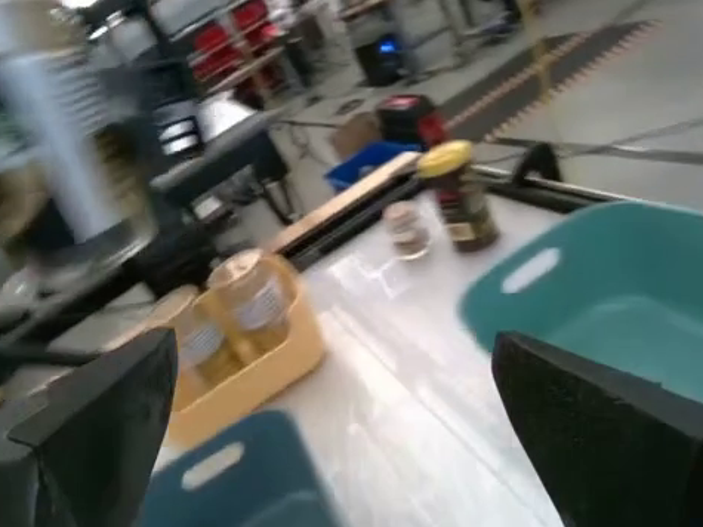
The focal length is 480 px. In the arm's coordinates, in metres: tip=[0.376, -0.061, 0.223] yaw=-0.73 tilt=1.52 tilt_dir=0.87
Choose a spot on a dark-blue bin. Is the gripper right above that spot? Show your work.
Dark-blue bin: pixel (265, 495)
Going straight down, the gripper lands: below the image
Gap right in the image ≈ -0.136 m
Gap up in the image ≈ 0.164 m
Image right, in the arm's axes = (cos(yaw), sin(yaw)) = (cos(-0.73), sin(-0.73)) = (0.745, -0.667)
Image up, in the arm's axes = (-sin(yaw), cos(yaw)) = (0.667, 0.745)
Move = gap right * image right + gap up * image up = -0.136 * (0.745, -0.667) + 0.164 * (0.667, 0.745) = (0.008, 0.213) m
New position = tip + move = (0.376, -0.061) + (0.008, 0.213) = (0.384, 0.152) m
Distance to move = sqrt(0.008^2 + 0.213^2) = 0.213 m
Lined up (within 0.02 m)? 0.213 >= 0.02, so no
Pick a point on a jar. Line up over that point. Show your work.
Jar: pixel (456, 188)
Going straight down, the gripper lands: below the image
Gap right in the image ≈ 0.104 m
Gap up in the image ≈ 0.368 m
Image right, in the arm's axes = (cos(yaw), sin(yaw)) = (cos(-0.73), sin(-0.73)) = (0.745, -0.667)
Image up, in the arm's axes = (-sin(yaw), cos(yaw)) = (0.667, 0.745)
Move = gap right * image right + gap up * image up = 0.104 * (0.745, -0.667) + 0.368 * (0.667, 0.745) = (0.323, 0.205) m
New position = tip + move = (0.376, -0.061) + (0.323, 0.205) = (0.699, 0.144) m
Distance to move = sqrt(0.323^2 + 0.205^2) = 0.383 m
Lined up before the move (within 0.02 m)? 0.383 >= 0.02, so no
